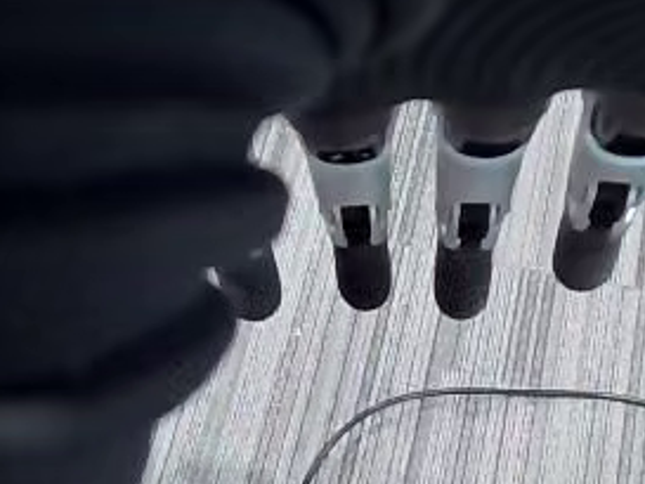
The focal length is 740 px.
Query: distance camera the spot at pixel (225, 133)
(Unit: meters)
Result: Roughly 0.065 m from the viewpoint.
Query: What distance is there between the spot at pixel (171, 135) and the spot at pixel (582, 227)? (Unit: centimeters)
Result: That's roughly 13.5 cm.
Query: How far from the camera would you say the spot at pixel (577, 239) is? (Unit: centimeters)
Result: It's about 18.1 cm away.
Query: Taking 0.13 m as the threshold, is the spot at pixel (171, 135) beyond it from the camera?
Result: No.
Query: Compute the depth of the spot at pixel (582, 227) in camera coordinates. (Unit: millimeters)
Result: 174 mm from the camera.
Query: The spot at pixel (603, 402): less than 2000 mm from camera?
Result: Yes.
